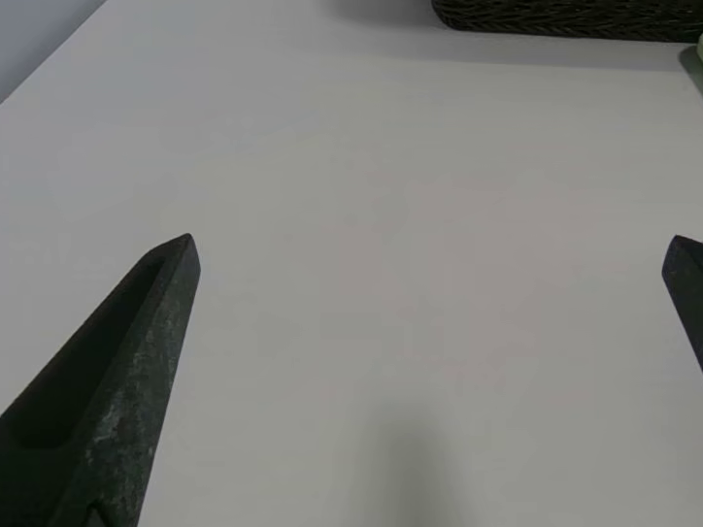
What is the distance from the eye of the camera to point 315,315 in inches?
9.84

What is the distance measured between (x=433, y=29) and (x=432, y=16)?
0.080ft

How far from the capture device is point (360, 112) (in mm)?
363

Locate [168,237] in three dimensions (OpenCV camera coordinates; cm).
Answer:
(-8.2, -1.2, 28.6)

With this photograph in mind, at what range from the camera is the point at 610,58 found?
0.412 meters

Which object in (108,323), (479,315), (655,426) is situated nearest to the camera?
(108,323)

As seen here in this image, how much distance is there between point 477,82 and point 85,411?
354mm

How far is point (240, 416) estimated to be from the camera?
21.7 cm

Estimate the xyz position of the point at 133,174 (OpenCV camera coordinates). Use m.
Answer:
(-0.110, -0.045, 0.322)

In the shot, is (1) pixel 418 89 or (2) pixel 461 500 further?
(1) pixel 418 89

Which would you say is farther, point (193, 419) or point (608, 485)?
point (193, 419)

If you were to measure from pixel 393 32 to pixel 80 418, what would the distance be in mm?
414

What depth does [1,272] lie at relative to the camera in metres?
0.271

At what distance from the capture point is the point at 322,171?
32.1 centimetres

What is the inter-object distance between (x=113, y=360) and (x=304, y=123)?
28.1cm

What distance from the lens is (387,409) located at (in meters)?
0.218

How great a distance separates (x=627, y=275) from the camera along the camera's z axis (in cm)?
26.3

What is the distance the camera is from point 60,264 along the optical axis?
275mm

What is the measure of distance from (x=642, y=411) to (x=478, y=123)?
0.192 m

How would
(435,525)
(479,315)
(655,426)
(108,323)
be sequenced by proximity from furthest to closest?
(479,315) > (655,426) > (435,525) > (108,323)

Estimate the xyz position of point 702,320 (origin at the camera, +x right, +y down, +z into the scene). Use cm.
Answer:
(6.3, 1.0, 11.0)

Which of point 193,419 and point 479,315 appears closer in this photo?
point 193,419

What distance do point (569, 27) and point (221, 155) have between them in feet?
0.880
